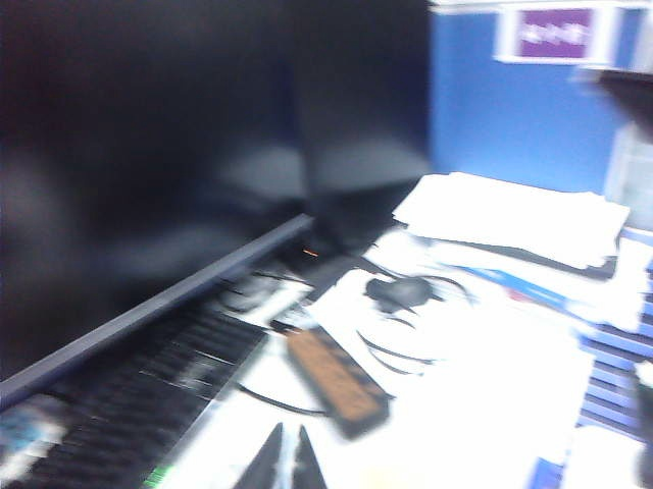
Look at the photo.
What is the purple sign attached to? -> The purple sign is on the blue panel at the back.
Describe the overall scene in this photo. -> This is a blurry, tilted view of a cluttered white work surface with cables, a brown and black block-shaped object and a pile of white paper or cloth. A large dark panel fills the upper left, and a blue panel with a purple and white sign stands at the back. The dark tips of a gripper show at the bottom edge.
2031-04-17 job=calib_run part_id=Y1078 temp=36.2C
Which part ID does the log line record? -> The log line records part ID Y1078.
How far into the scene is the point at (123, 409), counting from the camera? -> 562 mm.
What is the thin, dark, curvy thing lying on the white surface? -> It looks like a cable.
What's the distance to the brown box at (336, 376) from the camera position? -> 606 mm.
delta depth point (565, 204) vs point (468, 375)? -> 301 mm.
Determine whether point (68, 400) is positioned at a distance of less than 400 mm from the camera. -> No.
